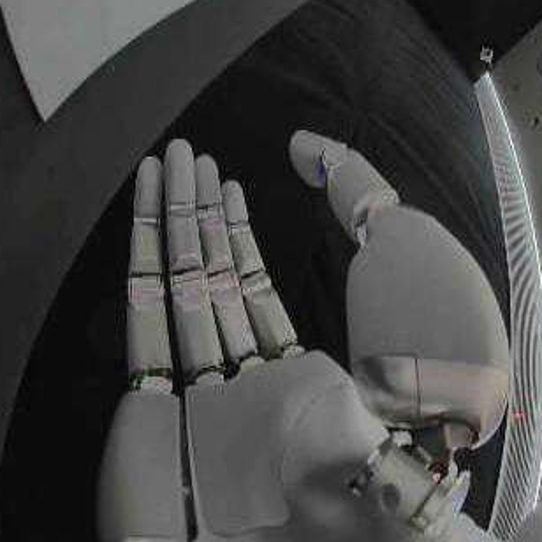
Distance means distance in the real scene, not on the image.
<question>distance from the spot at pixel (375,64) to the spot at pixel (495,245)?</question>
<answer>Roughly 1167 mm</answer>
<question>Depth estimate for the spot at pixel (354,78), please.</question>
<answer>Roughly 861 mm</answer>
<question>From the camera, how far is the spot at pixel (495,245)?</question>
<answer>Roughly 1042 mm</answer>
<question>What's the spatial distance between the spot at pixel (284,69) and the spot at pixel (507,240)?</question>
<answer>Roughly 1735 mm</answer>
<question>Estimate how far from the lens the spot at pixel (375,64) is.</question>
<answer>Roughly 970 mm</answer>
